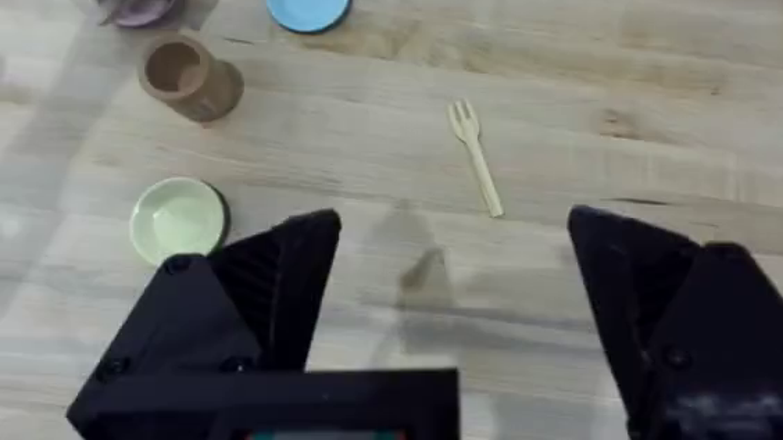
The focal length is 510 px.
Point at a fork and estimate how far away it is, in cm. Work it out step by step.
Position in the image: (461, 113)
Endpoints: (455, 101), (503, 210)
Size in the image = √((503 − 455)² + (210 − 101)²) = 119 px
Real size ≈ 11.1 cm
Depth = focal length × real size / size in the image = 510 × 11.1 / 119 = 47.6 cm
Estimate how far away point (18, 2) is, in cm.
48.4
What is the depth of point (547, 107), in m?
0.478
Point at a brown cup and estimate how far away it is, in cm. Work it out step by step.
Position in the image: (189, 79)
Endpoints: (172, 107), (208, 50)
Size in the image = √((208 − 172)² + (107 − 50)²) = 67 px
Real size ≈ 5.5 cm
Depth = focal length × real size / size in the image = 510 × 5.5 / 67 = 41.9 cm
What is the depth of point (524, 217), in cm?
45.7
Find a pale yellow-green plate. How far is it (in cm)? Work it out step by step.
Position in the image: (177, 222)
Endpoints: (131, 229), (224, 207)
Size in the image = √((224 − 131)² + (229 − 207)²) = 96 px
Real size ≈ 8.1 cm
Depth = focal length × real size / size in the image = 510 × 8.1 / 96 = 43.0 cm
